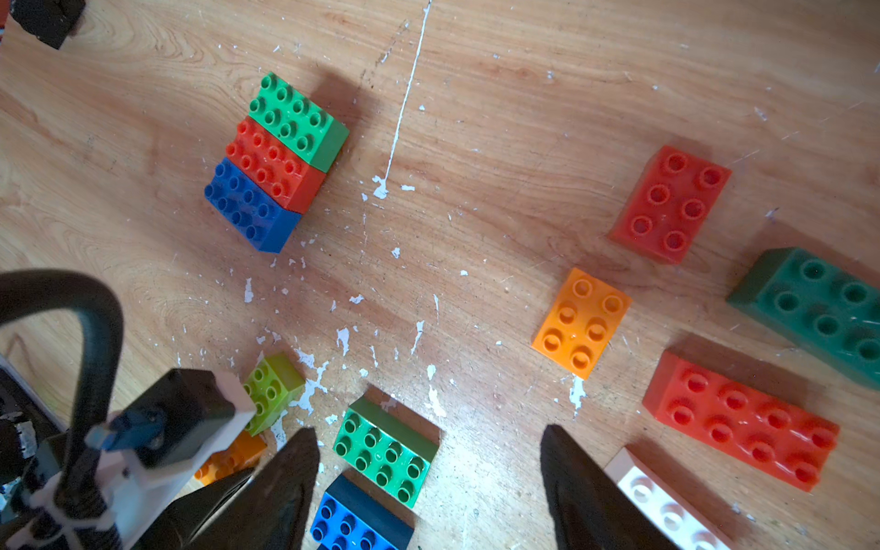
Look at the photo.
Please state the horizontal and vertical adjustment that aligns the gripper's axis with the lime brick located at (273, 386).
left by 11.6 cm, then down by 8.4 cm

